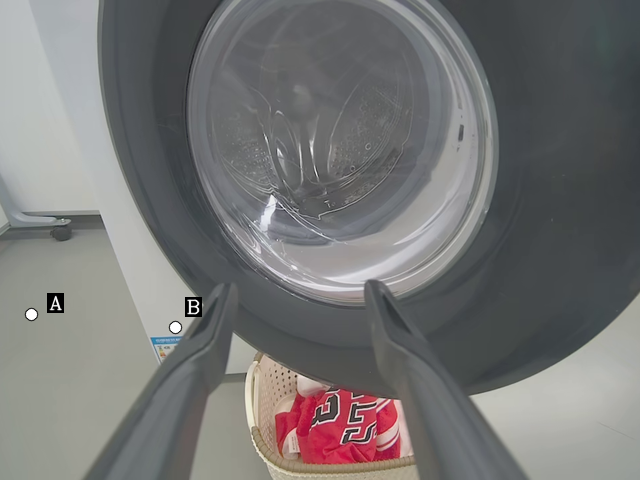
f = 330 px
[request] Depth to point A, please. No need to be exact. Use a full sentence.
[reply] Looking through the camera, point A is about 62 cm away.
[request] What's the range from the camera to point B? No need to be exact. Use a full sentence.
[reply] Measured from the camera, point B is 49 cm away.
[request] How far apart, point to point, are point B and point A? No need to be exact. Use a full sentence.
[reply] Point A lies at a distance from point B of about 40 cm.
